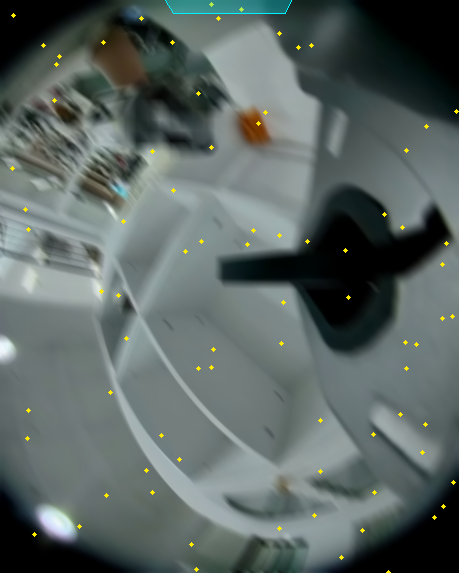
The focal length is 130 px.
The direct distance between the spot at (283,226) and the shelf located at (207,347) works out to 0.35 m.
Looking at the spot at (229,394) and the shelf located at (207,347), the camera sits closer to the spot at (229,394).
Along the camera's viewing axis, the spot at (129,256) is 0.46 m out.
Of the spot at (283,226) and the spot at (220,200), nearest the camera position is the spot at (283,226).
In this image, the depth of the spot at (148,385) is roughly 0.41 m.
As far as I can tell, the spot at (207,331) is 0.42 m from the camera.
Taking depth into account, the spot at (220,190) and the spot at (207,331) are 0.39 m apart.
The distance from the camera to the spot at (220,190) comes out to 0.24 m.
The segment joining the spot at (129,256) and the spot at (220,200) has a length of 0.43 m.
